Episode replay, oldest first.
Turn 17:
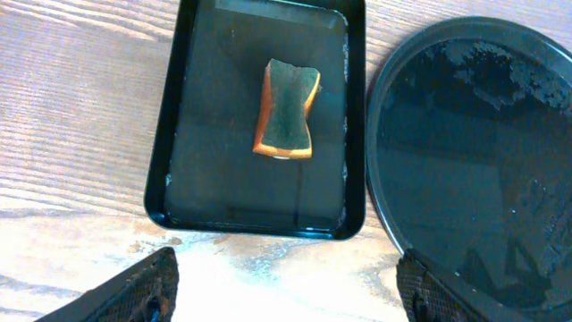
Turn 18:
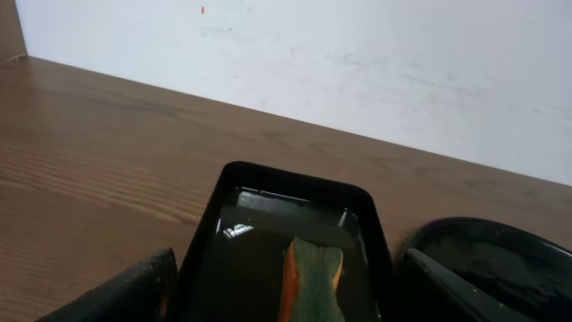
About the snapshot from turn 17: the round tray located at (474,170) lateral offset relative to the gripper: right 21cm
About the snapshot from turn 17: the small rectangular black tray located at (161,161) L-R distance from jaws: left 11cm
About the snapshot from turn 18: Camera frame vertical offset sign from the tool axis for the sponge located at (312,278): down
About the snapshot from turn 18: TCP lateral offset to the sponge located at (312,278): right 2cm
